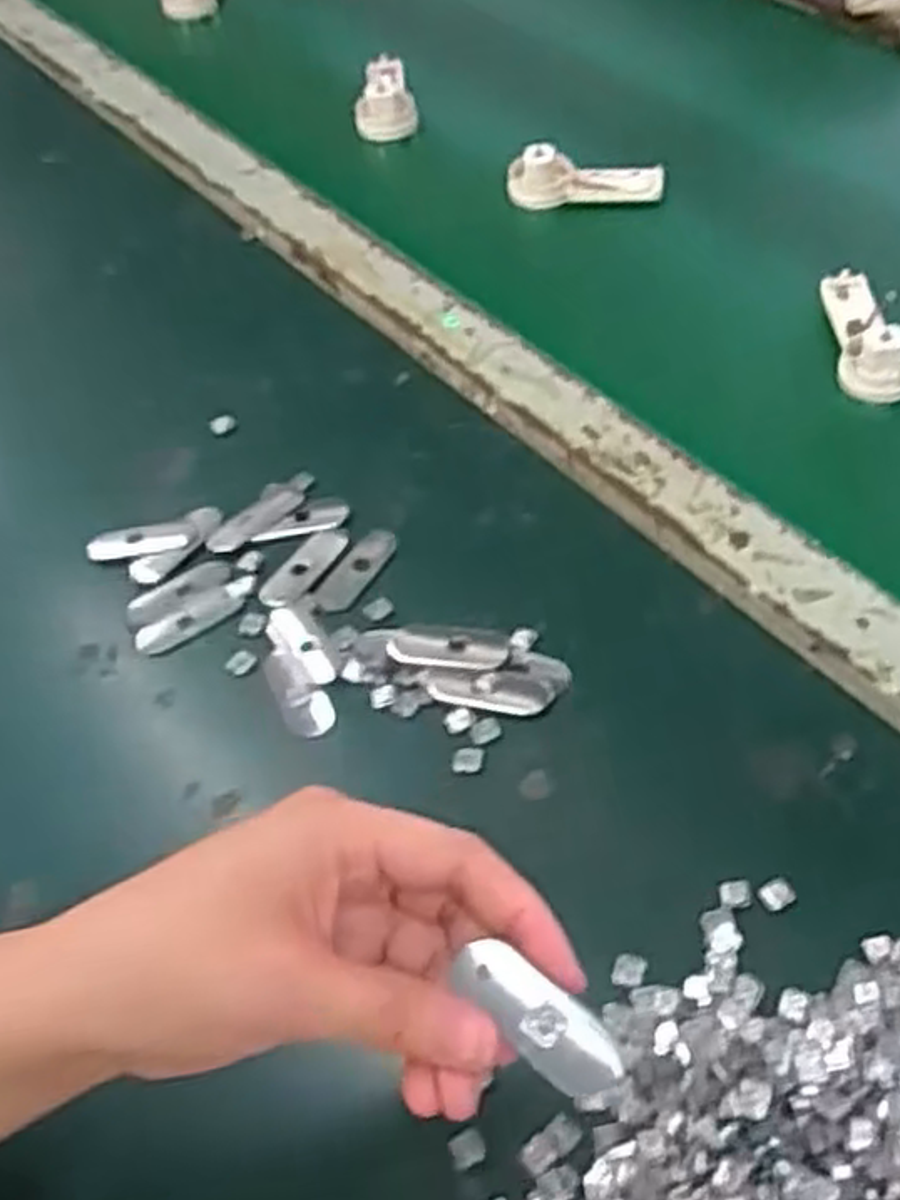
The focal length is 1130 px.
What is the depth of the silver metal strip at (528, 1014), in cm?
28.0
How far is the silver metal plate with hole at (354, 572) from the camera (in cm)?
53.2
